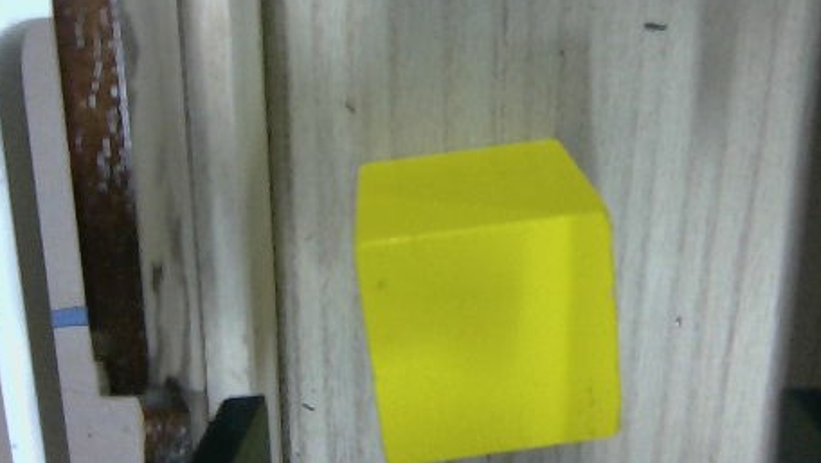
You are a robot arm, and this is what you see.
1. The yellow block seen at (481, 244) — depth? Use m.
Approximately 0.158m
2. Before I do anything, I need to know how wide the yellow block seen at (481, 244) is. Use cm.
Approximately 4.8cm
